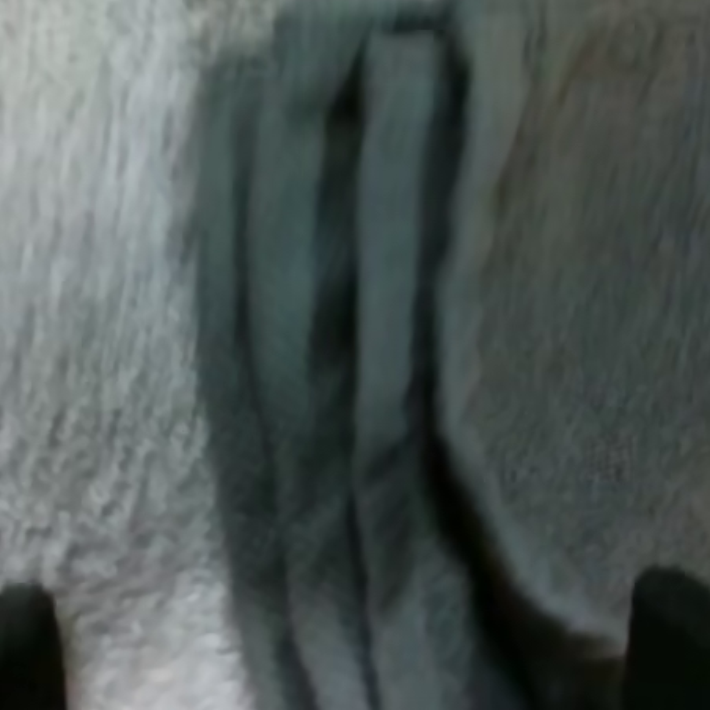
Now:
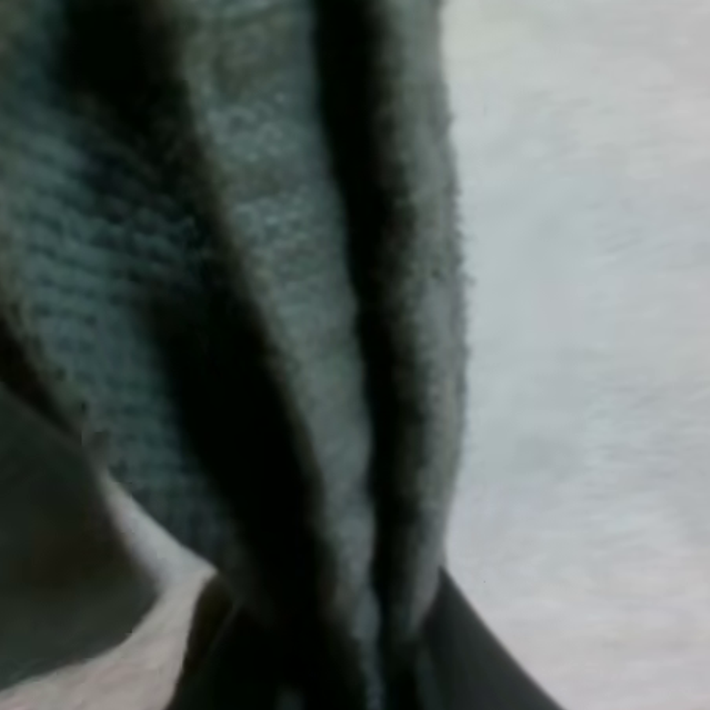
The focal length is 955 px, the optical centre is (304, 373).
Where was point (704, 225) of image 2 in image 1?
out of view
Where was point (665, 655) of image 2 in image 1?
out of view
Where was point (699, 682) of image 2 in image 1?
out of view
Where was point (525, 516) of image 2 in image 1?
out of view
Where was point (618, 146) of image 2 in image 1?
out of view
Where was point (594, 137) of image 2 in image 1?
out of view
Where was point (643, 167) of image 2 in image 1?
out of view
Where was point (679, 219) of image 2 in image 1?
out of view
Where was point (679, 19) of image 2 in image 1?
out of view
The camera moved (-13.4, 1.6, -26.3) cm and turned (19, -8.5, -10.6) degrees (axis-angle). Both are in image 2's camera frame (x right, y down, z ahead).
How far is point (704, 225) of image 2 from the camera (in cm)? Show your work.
Same point in image 1: out of view, so can't triangulate
Depth by eye: about 41.6 cm
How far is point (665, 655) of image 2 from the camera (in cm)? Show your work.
Same point in image 1: out of view, so can't triangulate
Depth by eye: about 39.5 cm
